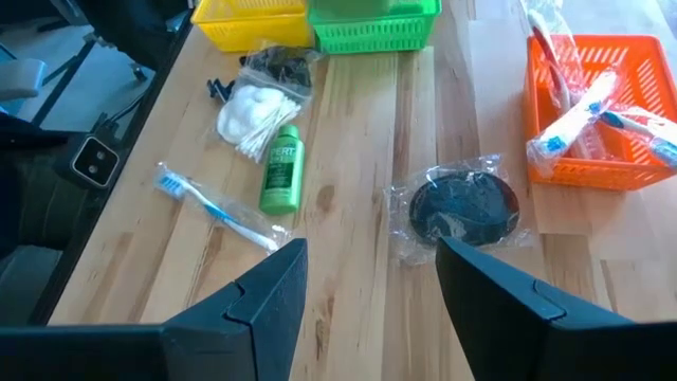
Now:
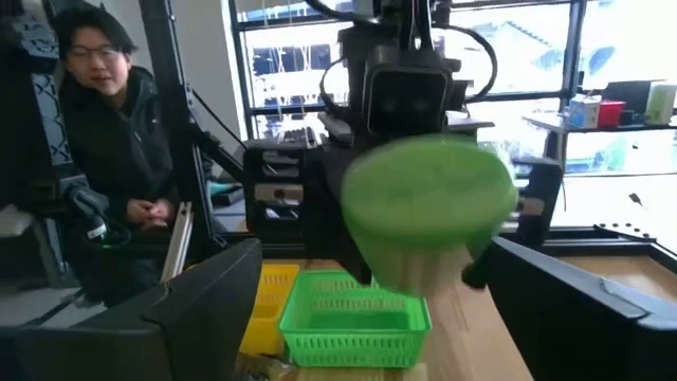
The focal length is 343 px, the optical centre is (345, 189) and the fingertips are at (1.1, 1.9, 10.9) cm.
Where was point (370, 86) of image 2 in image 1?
out of view
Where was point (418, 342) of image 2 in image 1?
[428, 25]
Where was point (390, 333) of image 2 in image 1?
[405, 18]
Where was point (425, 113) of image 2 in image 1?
out of view
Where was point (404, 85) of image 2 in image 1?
out of view
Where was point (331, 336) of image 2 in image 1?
[354, 24]
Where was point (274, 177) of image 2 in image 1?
out of view
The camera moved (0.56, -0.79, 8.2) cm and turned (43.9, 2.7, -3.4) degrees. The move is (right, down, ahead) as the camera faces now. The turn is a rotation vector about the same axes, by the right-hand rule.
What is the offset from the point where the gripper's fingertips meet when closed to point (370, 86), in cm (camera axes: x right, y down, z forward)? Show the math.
Same point in image 1: out of view, so can't triangulate
Depth ≈ 19.6 cm
Right of the camera = (x − centre x) × depth ÷ focal length = (370 − 345) × 19.6 ÷ 343 = 1.4 cm
Down from the camera = (y − centre y) × depth ÷ focal length = (86 − 189) × 19.6 ÷ 343 = -5.9 cm
From the fingertips = (right, down, depth) − fingertips = (1.4, -5.9, 19.6) − (1.1, 1.9, 10.9) = (0.3, -7.8, 8.7) cm
Between the fingers? no
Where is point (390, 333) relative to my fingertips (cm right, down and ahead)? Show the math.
Same point in image 1: (405, 18)
Lens distortion: small, but the point shifts too little to triangulate reliably
Depth ≈ 33.0 cm
Right of the camera ≈ 4.4 cm
Down from the camera ≈ 14.0 cm
From the fingertips = (right, down, depth) − fingertips = (4.4, 14.0, 33.0) − (1.1, 1.9, 10.9) = (3.3, 12.1, 22.1) cm
Between the fingers? no
